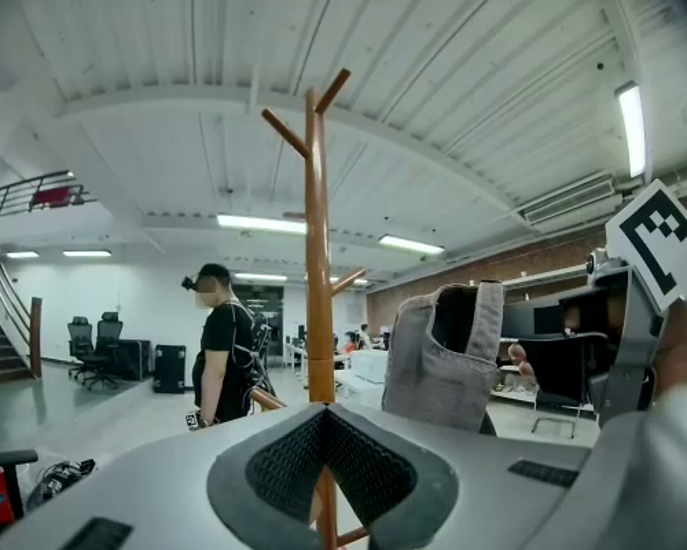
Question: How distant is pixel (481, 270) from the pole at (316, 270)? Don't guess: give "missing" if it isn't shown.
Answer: 4.4 metres

